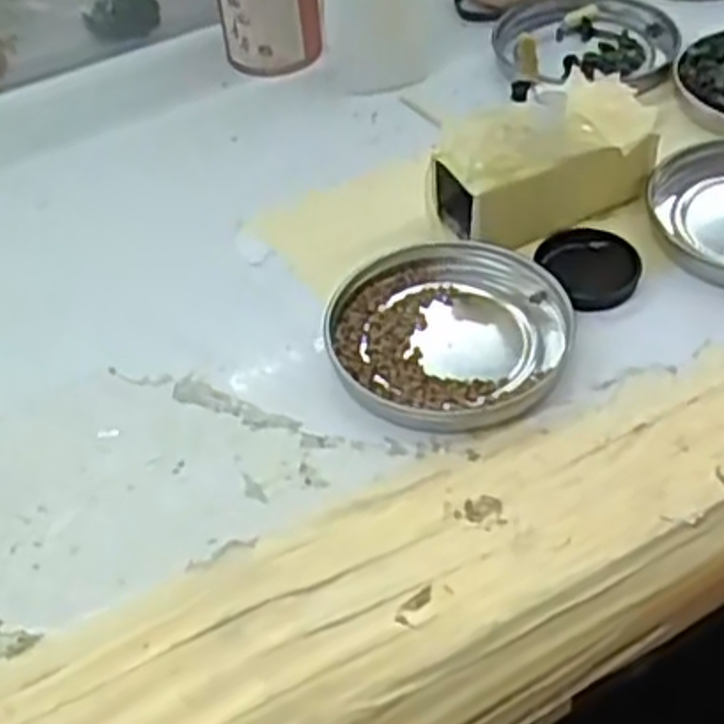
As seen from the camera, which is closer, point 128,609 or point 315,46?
point 128,609

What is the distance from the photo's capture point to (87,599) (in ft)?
0.961

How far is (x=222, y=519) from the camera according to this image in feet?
1.015

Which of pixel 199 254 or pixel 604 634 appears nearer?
pixel 604 634

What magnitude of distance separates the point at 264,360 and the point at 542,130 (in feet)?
0.409

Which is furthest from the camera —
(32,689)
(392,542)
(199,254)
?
(199,254)

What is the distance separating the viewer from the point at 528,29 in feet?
1.638

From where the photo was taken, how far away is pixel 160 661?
26.9 centimetres

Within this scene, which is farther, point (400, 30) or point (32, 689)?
point (400, 30)

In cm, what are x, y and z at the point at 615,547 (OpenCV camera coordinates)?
(7.0, 5.1, 29.4)

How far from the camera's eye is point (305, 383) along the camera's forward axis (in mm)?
343

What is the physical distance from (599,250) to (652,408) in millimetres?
72

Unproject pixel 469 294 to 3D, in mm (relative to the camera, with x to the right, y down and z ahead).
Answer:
(38, -23, 370)

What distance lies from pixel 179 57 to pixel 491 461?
0.275 meters

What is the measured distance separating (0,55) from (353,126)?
0.595ft

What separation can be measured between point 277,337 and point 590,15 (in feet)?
0.793

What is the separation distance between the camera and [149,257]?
1.308 ft

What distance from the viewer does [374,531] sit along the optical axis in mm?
301

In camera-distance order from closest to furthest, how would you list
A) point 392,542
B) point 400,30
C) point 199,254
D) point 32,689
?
point 32,689
point 392,542
point 199,254
point 400,30

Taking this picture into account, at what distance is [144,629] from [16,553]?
54mm

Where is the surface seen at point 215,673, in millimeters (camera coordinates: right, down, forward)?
(-37, 78, 266)

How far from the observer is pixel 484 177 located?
366 mm

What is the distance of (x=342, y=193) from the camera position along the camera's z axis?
42.2cm
